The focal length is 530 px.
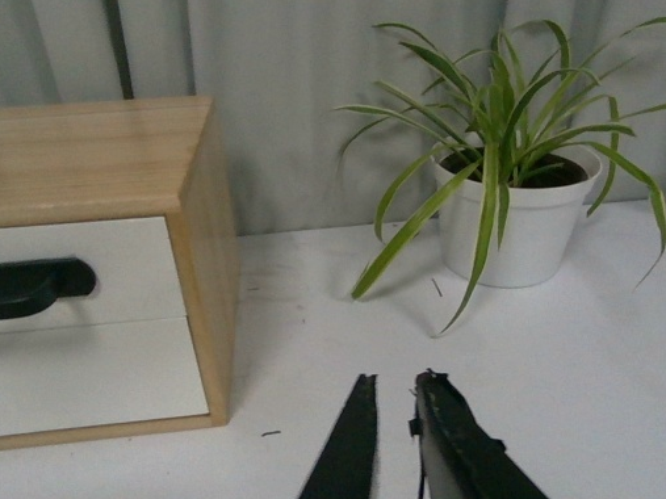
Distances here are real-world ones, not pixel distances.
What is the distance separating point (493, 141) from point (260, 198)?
0.988 ft

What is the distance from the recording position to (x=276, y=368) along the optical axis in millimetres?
495

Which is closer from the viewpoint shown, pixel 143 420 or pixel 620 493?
pixel 620 493

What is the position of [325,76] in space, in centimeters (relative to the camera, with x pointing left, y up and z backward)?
(0.9, 19.9, -61.0)

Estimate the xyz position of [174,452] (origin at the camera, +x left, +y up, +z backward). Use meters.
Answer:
(0.127, -0.162, -0.411)

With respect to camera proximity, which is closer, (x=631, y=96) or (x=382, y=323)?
(x=382, y=323)

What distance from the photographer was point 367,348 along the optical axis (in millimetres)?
517

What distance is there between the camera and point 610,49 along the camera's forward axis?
61.5 centimetres

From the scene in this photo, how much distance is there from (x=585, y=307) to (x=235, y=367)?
0.37m

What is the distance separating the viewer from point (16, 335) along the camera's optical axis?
1.180ft

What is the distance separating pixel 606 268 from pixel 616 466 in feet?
0.97

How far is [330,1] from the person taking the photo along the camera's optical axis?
0.57m

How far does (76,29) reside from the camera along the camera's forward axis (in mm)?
546

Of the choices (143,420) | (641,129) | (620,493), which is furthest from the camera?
(641,129)

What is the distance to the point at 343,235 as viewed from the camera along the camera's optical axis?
71.9cm

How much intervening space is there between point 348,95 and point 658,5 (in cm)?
36.3

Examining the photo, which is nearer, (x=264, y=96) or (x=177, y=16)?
(x=177, y=16)

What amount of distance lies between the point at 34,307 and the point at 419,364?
0.33 meters

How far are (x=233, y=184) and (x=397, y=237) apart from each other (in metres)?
0.26

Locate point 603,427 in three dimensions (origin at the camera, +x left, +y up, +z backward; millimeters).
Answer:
(-222, -146, -423)

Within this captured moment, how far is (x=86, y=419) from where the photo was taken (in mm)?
409

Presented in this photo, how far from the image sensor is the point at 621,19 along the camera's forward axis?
1.965 feet

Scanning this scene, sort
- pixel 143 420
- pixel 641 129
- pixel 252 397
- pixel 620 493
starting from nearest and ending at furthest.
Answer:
pixel 620 493 → pixel 143 420 → pixel 252 397 → pixel 641 129
